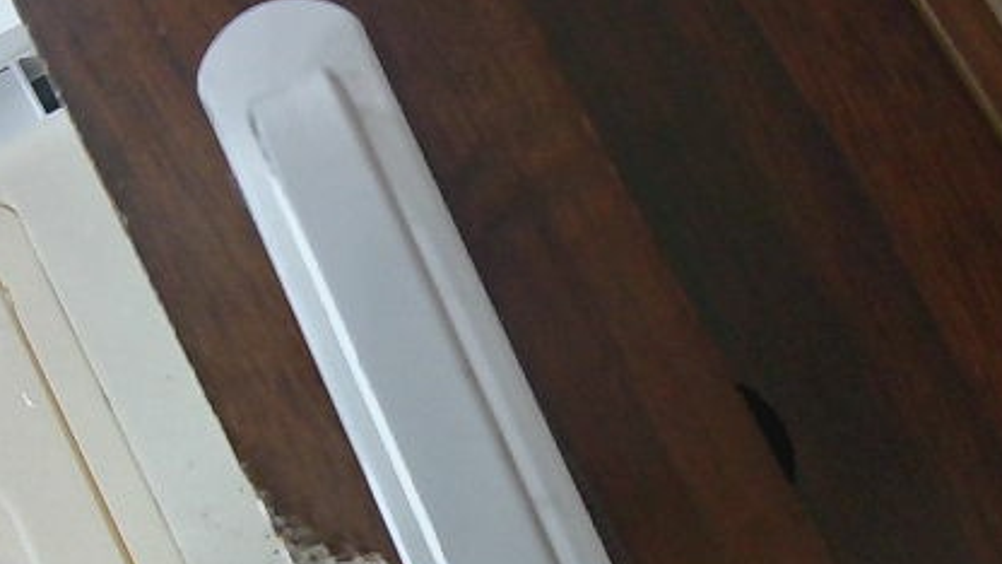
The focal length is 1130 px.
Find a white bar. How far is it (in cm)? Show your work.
Position in the image: (480, 502)
Edges: (381, 511), (551, 436)
Size in pixels = √((551 - 381)² + (511 - 436)²) = 186 px
Actual size ≈ 2.6 cm
Distance = focal length × actual size / size in pixels = 1130 × 2.6 / 186 = 15.8 cm
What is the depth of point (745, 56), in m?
0.271
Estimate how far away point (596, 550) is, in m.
0.154
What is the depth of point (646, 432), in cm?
18.6
